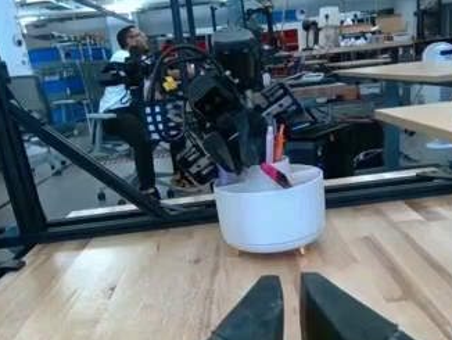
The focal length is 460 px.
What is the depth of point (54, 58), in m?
4.109
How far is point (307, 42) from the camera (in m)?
3.906
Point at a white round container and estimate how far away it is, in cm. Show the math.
Pixel: (272, 217)
Opposite edges: (218, 213), (324, 204)
Apparent size = √((324 − 218)² + (213 − 204)²) = 106 px
Real size ≈ 13.9 cm
Depth = focal length × real size / apparent size = 460 × 13.9 / 106 = 60.3 cm
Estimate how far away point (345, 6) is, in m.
4.178
